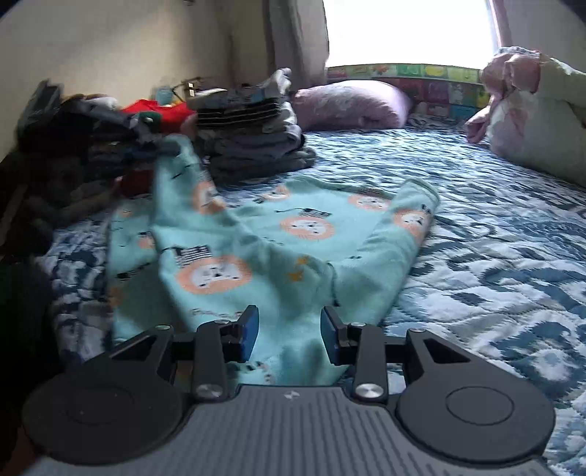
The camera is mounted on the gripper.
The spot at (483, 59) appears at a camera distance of 103.1 cm.
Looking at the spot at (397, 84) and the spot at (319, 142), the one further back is the spot at (397, 84).
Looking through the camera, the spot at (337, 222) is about 31.7 cm away.
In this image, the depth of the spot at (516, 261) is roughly 21.2 cm.
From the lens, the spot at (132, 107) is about 54.6 cm away.
